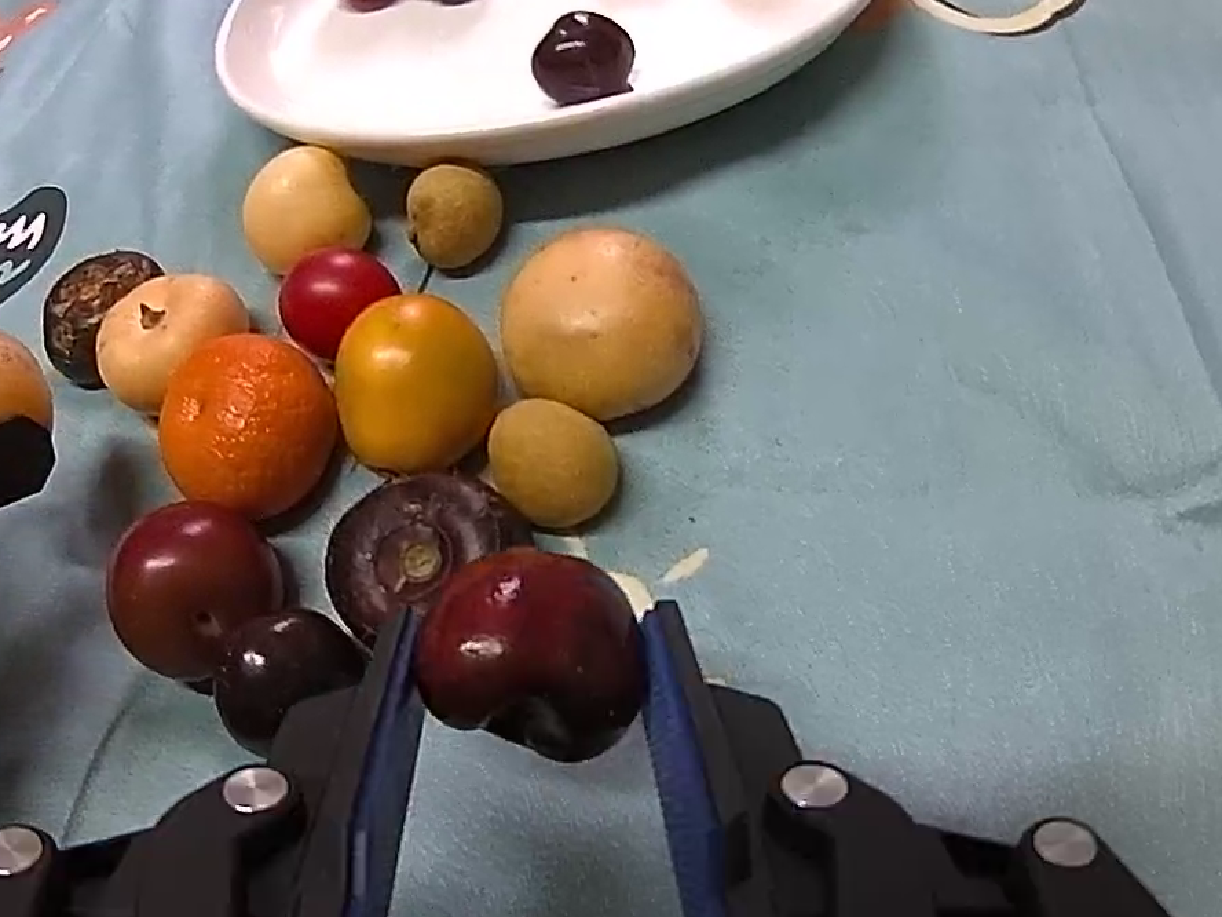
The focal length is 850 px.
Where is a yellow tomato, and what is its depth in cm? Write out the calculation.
Position in the image: (416, 380)
Edge pixels: (405, 294), (427, 470)
Size in the image = √((427 - 405)² + (470 - 294)²) = 177 px
True size ≈ 3.9 cm
Depth = focal length · true size / size in the image = 850 · 3.9 / 177 = 18.7 cm
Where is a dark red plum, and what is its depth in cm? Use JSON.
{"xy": [530, 656], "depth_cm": 10.4}
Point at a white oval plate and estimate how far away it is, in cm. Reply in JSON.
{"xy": [330, 95], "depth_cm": 28.9}
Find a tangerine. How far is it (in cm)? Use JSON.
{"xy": [248, 422], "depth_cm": 18.1}
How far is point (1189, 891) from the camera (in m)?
0.100
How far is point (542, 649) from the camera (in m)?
0.105
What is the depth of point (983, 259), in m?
0.191
